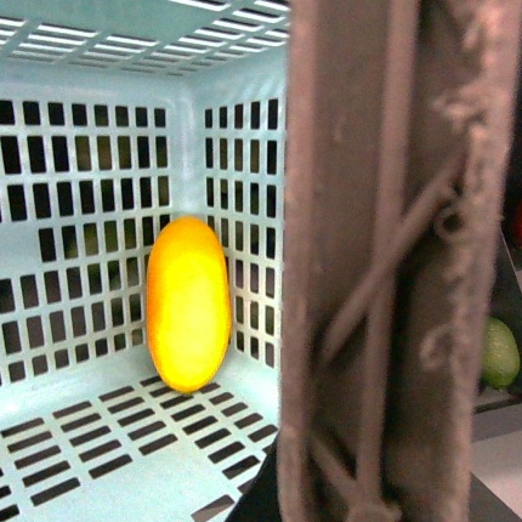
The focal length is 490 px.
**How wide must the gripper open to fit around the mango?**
approx. 5.2 cm

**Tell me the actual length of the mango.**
approx. 11.2 cm

